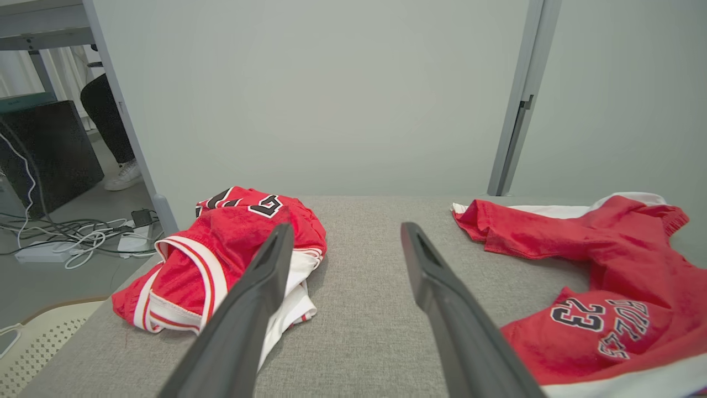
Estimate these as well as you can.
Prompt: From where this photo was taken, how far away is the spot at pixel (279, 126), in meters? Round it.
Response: The depth is 0.69 m.

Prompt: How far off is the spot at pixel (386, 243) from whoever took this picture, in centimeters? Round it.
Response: 33 cm or so.

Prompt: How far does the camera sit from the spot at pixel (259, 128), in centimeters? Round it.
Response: Estimated at 70 cm.

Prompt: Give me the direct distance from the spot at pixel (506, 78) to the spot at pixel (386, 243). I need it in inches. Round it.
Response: That's roughly 21 in.

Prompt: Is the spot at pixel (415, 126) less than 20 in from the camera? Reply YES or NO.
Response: NO

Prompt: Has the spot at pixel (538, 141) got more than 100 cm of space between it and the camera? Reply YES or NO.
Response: NO

